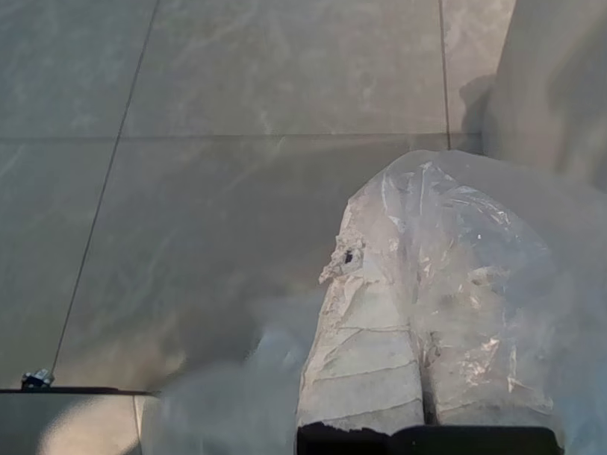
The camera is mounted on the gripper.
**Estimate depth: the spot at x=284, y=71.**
95.5 cm

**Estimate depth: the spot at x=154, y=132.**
93.9 cm

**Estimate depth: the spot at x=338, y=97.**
90.9 cm

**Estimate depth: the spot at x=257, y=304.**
76.5 cm

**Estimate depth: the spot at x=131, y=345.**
77.1 cm

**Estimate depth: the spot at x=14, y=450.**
43.0 cm

